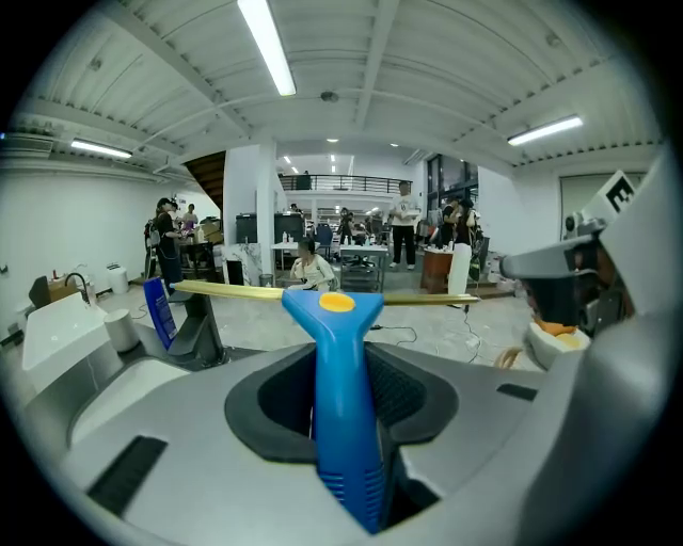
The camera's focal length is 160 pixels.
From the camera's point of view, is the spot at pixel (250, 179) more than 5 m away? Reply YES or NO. NO
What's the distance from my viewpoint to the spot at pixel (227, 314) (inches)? 70.4 in from the camera.
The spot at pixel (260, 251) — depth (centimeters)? 253.1 cm or so.
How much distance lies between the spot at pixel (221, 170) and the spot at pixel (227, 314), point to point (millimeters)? Roughly 3328 mm in a straight line.
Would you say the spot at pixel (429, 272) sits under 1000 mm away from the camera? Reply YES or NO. NO
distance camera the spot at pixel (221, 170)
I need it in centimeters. It's roughly 288.6 cm from the lens.
